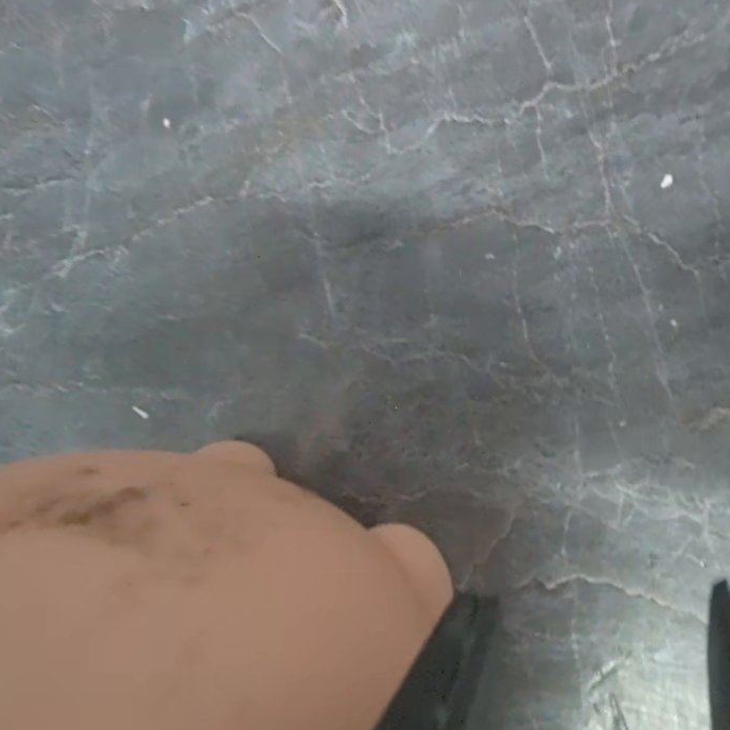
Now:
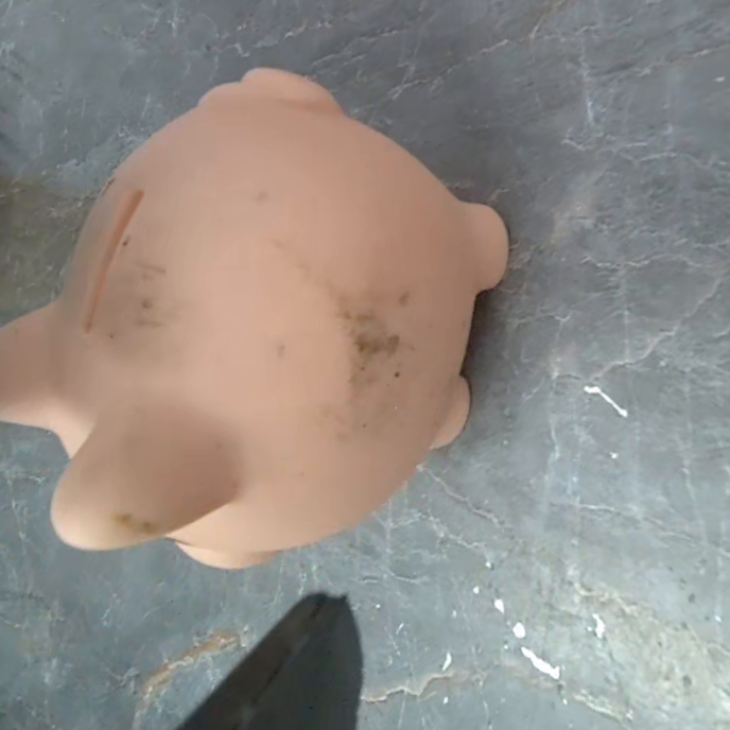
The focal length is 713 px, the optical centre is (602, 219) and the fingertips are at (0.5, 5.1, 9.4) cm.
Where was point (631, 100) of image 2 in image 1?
[382, 281]
